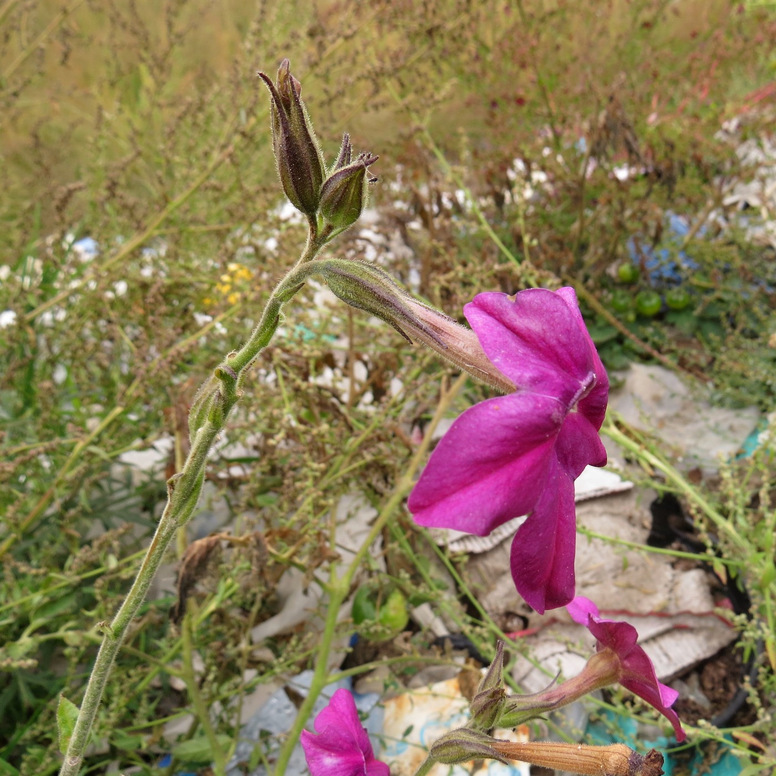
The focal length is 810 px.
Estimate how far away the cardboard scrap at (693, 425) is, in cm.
50.2
